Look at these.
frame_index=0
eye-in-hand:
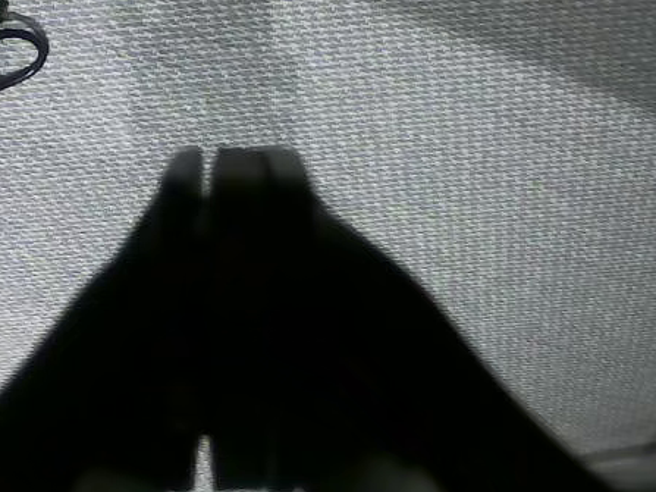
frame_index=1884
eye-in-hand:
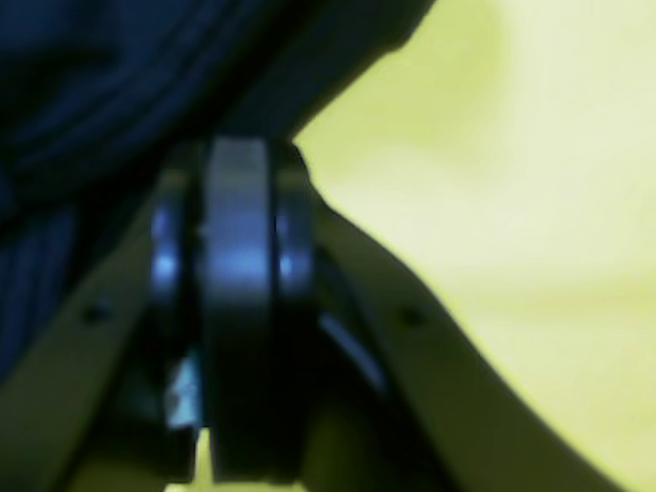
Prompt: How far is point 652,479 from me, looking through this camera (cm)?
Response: 19.8

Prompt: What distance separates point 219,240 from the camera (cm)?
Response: 9.2

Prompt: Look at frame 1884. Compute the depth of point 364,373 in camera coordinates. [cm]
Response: 8.1

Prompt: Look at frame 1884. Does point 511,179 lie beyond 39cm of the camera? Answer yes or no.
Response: No.

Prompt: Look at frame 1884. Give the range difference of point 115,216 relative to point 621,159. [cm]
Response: -4.7

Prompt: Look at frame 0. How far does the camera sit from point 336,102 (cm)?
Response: 62.9

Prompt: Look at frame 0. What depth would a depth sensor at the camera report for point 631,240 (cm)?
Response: 76.4

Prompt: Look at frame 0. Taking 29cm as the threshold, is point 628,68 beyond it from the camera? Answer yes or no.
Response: Yes.

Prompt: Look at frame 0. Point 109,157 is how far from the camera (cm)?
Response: 62.8

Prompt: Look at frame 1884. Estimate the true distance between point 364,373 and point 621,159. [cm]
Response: 13.6

